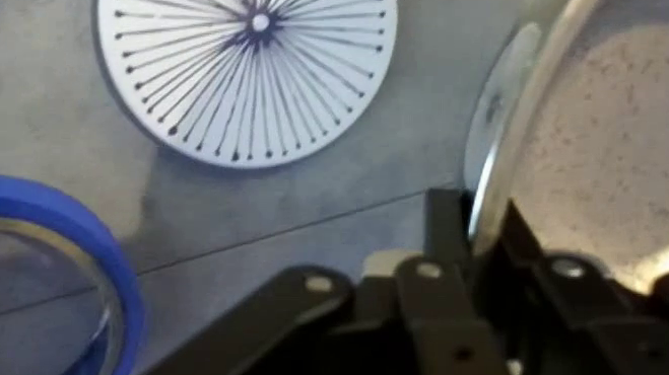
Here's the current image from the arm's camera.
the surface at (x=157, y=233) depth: 27 cm
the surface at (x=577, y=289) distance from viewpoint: 12 cm
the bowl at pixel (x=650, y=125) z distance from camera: 21 cm
